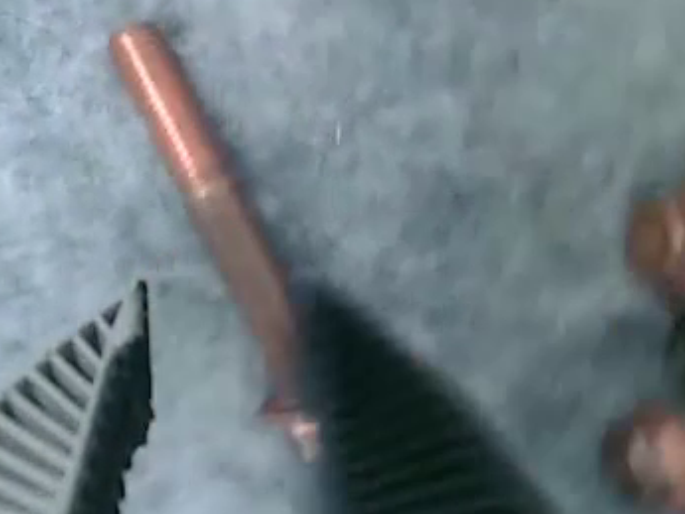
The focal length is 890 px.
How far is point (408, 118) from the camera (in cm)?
13.8
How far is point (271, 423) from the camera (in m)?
0.141
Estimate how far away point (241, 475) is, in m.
0.141
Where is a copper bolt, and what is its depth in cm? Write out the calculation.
Position in the image: (143, 58)
Edges: (137, 24), (299, 393)
Apparent span = √((299 − 137)² + (393 − 24)²) = 403 px
True span ≈ 6.1 cm
Depth = focal length × true span ÷ apparent span = 890 × 6.1 ÷ 403 = 13.5 cm
